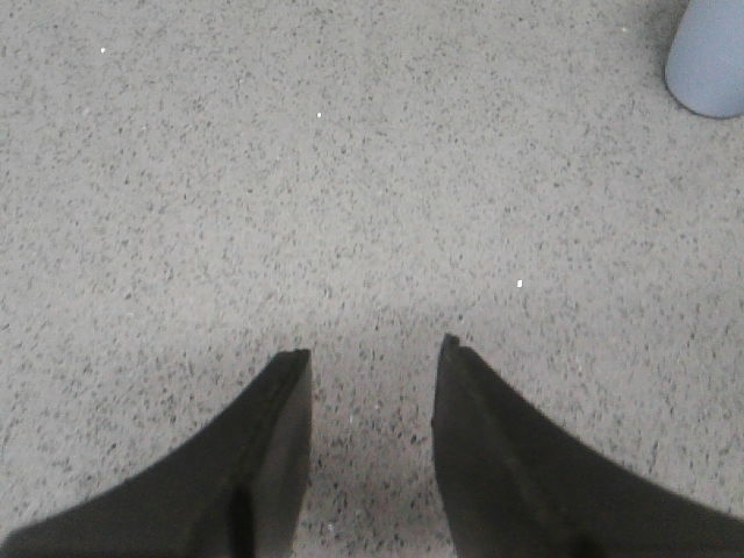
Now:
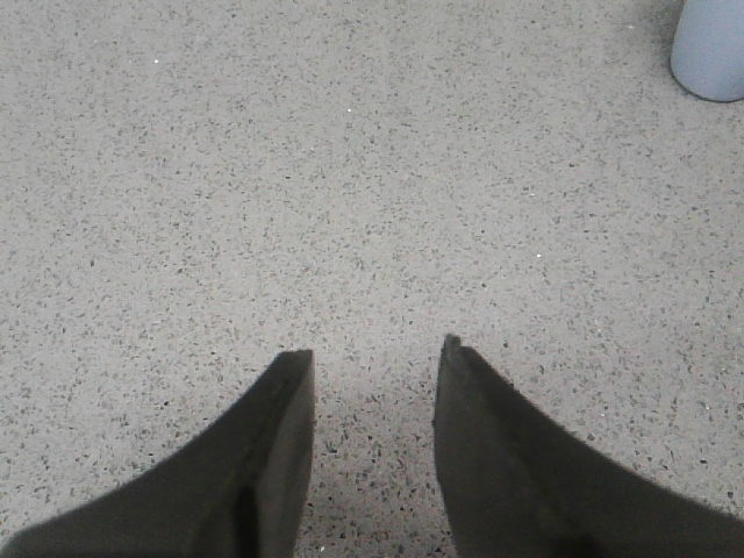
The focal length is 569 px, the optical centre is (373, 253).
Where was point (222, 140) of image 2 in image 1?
[177, 145]
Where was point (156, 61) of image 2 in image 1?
[102, 49]
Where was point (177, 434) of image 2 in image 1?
hidden
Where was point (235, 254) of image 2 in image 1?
[190, 278]
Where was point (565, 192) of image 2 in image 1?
[549, 215]
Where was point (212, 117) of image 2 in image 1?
[165, 119]
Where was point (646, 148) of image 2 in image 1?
[636, 167]
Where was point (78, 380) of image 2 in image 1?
[13, 423]
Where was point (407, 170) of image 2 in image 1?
[381, 186]
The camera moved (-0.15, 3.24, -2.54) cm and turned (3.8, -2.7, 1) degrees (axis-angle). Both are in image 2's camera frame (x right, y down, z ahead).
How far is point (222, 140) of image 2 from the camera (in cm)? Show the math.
In image 1: (177, 145)
Lens distortion: small
With the camera's turn undone = (177, 145) rotated by (-3.8, 2.7, -1) degrees = (207, 188)
Shift in y = 188 - 140 = 48 px
Pixels from centre = 188 - 253 = -65 px
Depth = (focal length * move down - pixels from centre * move ahead) / shift = (569 * 3.24 - (-65) * (-2.54)) / 48 = (1843.56 - 165.1) / 48 = 1678.46 / 48 = 35.0 cm
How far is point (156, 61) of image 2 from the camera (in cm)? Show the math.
In image 1: (102, 49)
Lens distortion: small
With the camera's turn undone = (102, 49) rotated by (-3.8, 2.7, -1) degrees = (136, 99)
Shift in y = 99 - 61 = 38 px
Pixels from centre = 99 - 253 = -154 px
Depth = (focal length * move down - pixels from centre * move ahead) / shift = (569 * 3.24 - (-154) * (-2.54)) / 38 = (1843.56 - 391.16) / 38 = 1452.4 / 38 = 38.2 cm
